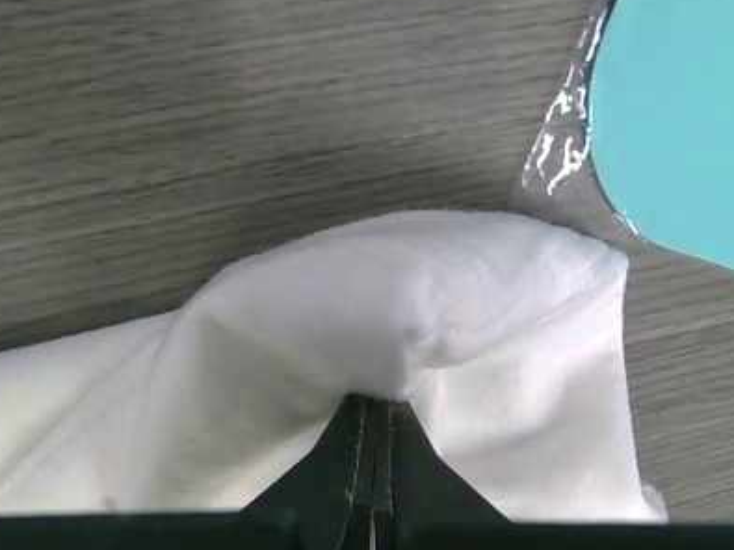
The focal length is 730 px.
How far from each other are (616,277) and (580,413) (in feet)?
0.103

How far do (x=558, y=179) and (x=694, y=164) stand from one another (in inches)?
1.16

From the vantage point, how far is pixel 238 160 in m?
0.128

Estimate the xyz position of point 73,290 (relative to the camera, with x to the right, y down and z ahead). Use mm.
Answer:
(-52, 3, 130)

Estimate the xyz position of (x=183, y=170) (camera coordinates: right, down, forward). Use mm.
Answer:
(-31, -18, 127)

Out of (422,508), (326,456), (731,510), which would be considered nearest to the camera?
(422,508)

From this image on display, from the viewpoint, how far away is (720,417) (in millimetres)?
172

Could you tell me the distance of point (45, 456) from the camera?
0.136 m

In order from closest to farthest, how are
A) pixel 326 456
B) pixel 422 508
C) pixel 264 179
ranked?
pixel 422 508 < pixel 326 456 < pixel 264 179

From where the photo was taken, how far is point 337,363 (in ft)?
0.443

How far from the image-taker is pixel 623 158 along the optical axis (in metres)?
0.143

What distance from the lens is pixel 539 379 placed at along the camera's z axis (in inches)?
5.95

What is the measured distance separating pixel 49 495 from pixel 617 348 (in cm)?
11.8

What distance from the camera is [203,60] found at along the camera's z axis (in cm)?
12.1

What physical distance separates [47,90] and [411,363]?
7.7 cm

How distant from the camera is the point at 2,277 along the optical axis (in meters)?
0.127

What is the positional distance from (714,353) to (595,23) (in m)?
0.082

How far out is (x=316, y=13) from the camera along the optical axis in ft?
0.401

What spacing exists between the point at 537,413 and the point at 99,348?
3.52 inches

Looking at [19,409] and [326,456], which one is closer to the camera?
[326,456]

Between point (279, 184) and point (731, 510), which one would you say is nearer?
point (279, 184)

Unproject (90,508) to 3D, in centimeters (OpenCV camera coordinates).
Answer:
(-5.3, 4.5, 13.8)

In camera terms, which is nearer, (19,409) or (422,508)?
(422,508)
